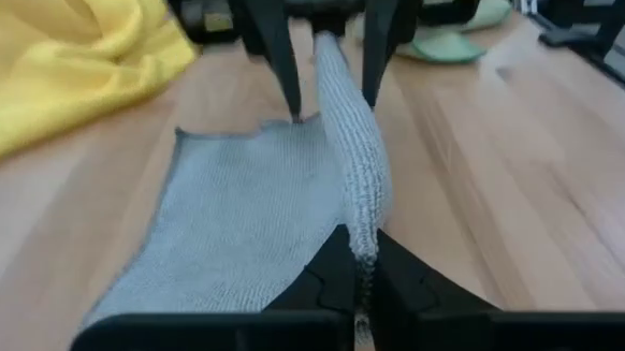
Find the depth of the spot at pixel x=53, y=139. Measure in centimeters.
26.3 cm
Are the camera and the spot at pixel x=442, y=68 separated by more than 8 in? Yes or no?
yes
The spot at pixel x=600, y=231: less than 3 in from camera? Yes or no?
no
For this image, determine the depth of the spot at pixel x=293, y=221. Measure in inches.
7.4 in
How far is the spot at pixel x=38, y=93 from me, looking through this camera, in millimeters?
277 mm
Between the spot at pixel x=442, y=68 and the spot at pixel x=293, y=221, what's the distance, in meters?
0.226 m
